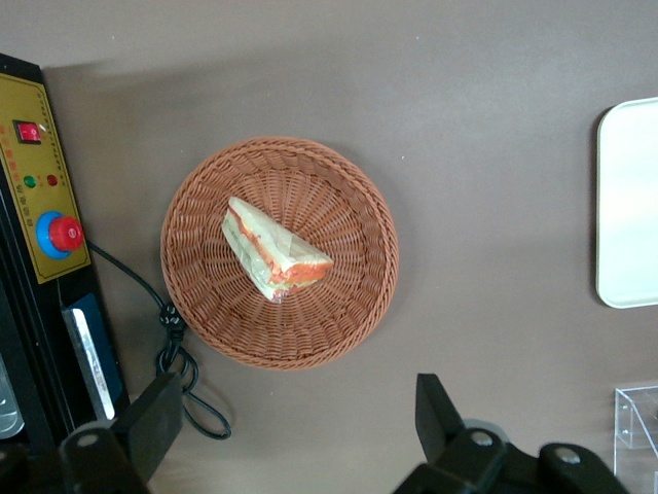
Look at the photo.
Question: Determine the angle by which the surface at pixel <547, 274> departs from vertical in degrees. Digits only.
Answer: 90

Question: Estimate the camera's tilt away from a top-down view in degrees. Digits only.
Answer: 12

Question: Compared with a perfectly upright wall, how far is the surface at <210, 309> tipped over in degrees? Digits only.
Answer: 36

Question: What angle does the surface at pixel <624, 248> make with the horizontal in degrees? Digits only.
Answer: 0

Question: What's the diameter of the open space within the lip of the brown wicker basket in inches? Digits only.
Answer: 10.7

